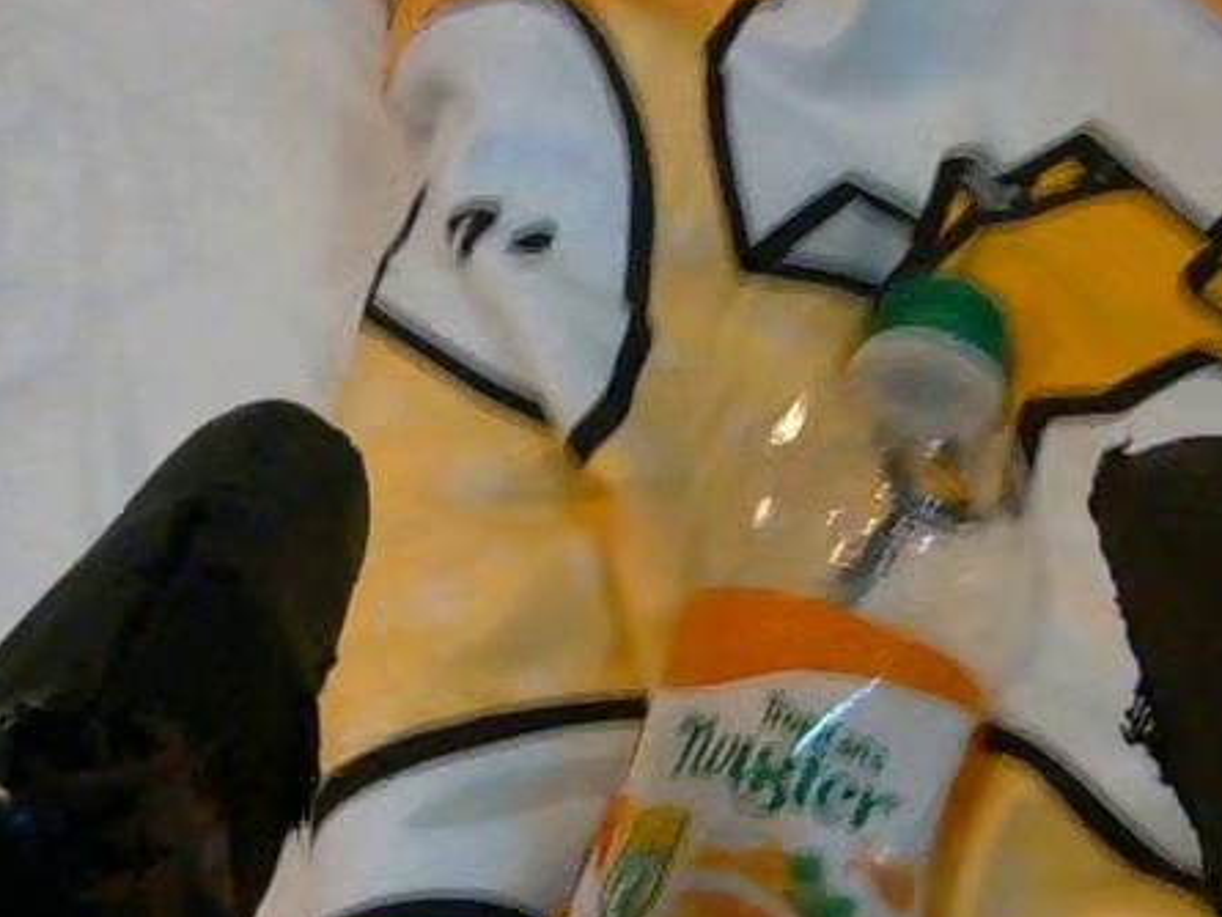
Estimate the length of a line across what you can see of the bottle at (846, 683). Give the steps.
Actual size ≈ 5.1 cm
Edge pixels: (675, 639), (978, 717)
Size in pixels = √((978 − 675)² + (717 − 639)²) = 313 px
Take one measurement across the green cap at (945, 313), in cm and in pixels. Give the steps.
Actual size ≈ 2.6 cm
Edge pixels: (882, 296), (1007, 331)
Size in pixels = √((1007 − 882)² + (331 − 296)²) = 130 px
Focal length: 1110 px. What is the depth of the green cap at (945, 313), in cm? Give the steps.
Distance = focal length × actual size ÷ size in pixels = 1110 × 2.6 ÷ 130 = 22.2 cm
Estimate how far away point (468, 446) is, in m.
0.21
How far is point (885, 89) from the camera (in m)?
0.25
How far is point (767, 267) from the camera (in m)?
0.23
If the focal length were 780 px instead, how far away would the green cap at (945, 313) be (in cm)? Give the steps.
Distance = focal length × actual size ÷ size in pixels = 780 × 2.6 ÷ 130 = 15.6 cm
